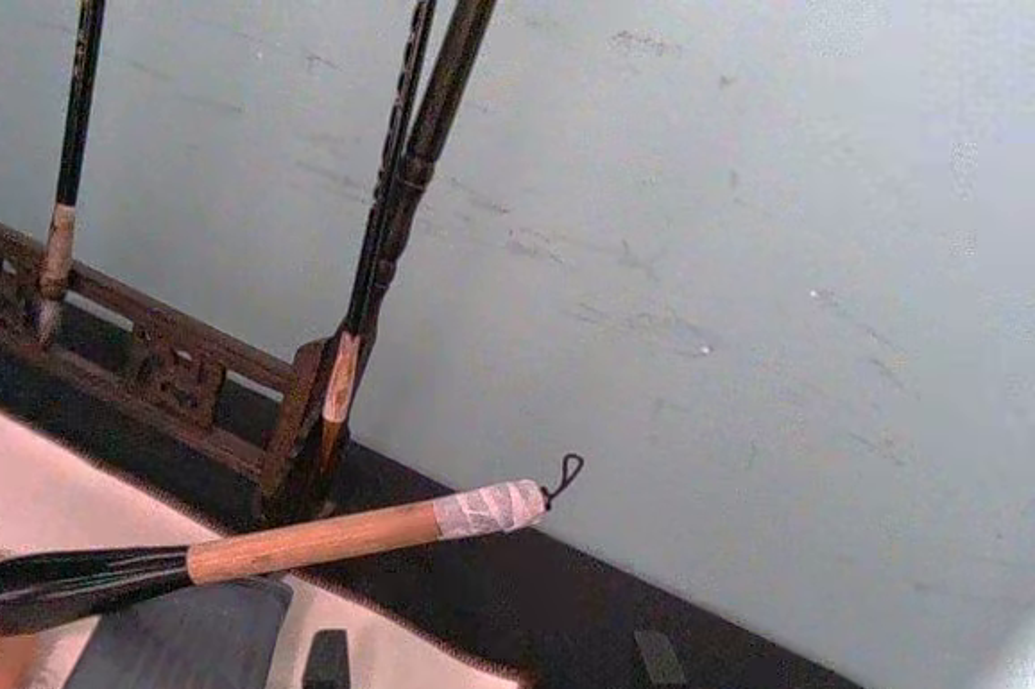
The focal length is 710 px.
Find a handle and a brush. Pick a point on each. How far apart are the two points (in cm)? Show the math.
Handle: at (495, 509), depth ≈ 21.9 cm
Brush: at (61, 231), depth ≈ 29.9 cm
Difference across the image ≈ 21.1 cm
Depth difference = 29.9 - 21.9 = 8.0 cm
Total distance = √(difference across the image² + depth difference²) = √(21.1² + 8.0²) = 22.6 cm
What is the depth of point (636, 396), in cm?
43.4
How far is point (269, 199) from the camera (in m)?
0.455
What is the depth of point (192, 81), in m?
0.442
